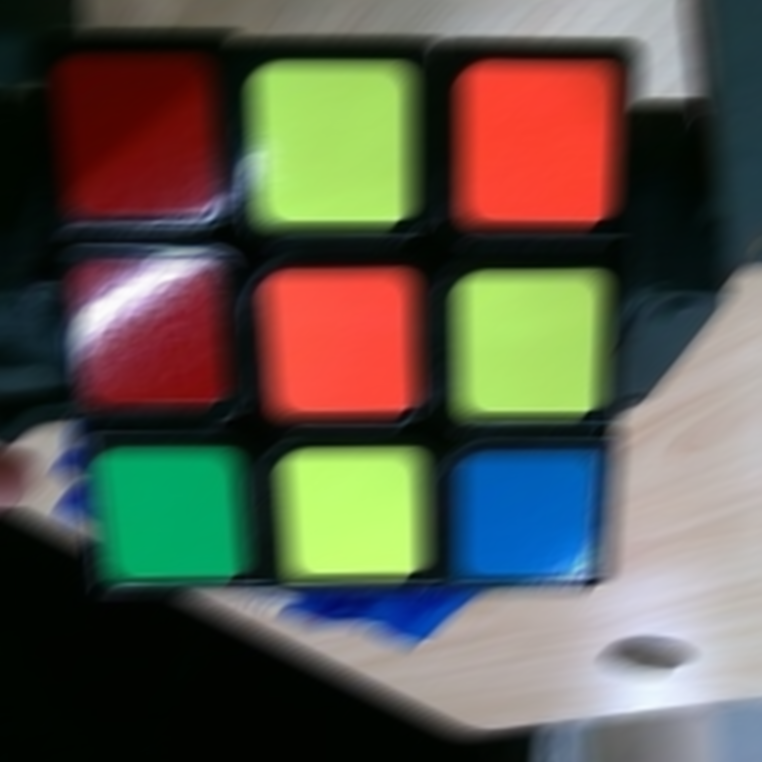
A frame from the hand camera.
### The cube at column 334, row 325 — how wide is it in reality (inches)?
2.5 inches.

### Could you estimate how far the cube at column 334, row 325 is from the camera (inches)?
3.0 inches.

